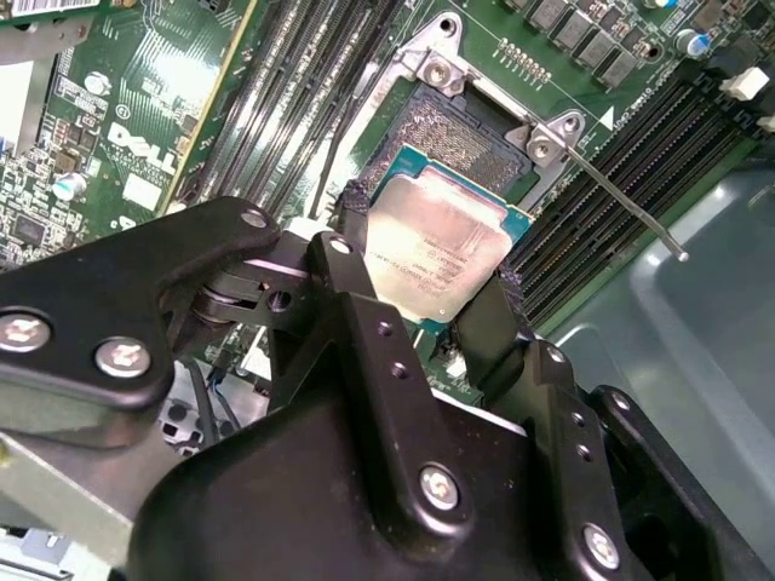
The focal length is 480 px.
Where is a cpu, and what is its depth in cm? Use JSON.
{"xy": [442, 236], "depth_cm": 14.0}
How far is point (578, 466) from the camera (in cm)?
8.0
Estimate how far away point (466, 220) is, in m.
0.138
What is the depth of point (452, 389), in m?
0.250
